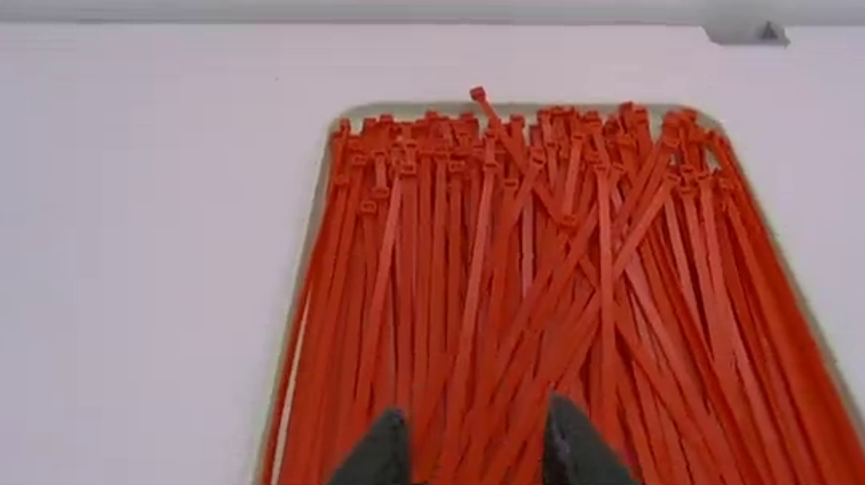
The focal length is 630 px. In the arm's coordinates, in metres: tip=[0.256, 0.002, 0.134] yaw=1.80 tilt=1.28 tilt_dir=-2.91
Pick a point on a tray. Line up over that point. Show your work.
Tray: pixel (337, 127)
Spot straight below the gripper: below the picture
Gap right in the picture ~ -0.090 m
Gap up in the picture ~ 0.292 m
Picture right, in the arm's axes = (cos(yaw), sin(yaw)) = (cos(1.80), sin(1.80)) = (-0.227, 0.974)
Picture up, in the arm's axes = (-sin(yaw), cos(yaw)) = (-0.974, -0.227)
Move = gap right * picture right + gap up * picture up = -0.090 * (-0.227, 0.974) + 0.292 * (-0.974, -0.227) = (-0.264, -0.154) m
New position = tip + move = (0.256, 0.002) + (-0.264, -0.154) = (-0.008, -0.152) m
Distance to move = sqrt((-0.264)**2 + (-0.154)**2) = 0.306 m
Lined up to begin with (within 0.02 m)? 0.306 >= 0.02, so no
